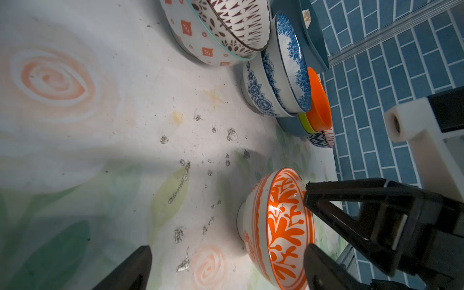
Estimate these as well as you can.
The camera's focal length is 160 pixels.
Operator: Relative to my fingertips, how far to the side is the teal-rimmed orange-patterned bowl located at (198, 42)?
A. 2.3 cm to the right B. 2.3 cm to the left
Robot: B
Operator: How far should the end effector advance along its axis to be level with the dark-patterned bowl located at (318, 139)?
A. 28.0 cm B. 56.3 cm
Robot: A
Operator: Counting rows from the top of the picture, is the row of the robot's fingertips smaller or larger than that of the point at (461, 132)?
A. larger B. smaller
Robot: A
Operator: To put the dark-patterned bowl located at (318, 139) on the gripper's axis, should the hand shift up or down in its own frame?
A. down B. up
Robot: A
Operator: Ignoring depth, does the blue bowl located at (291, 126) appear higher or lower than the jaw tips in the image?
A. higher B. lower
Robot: A
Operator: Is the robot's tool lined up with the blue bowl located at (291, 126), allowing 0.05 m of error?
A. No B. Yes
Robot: A
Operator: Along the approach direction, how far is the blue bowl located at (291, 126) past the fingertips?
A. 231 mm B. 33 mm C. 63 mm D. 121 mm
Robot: A
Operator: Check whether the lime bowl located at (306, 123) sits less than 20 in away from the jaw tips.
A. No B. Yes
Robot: B
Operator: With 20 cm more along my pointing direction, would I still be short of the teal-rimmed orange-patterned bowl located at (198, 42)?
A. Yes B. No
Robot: B
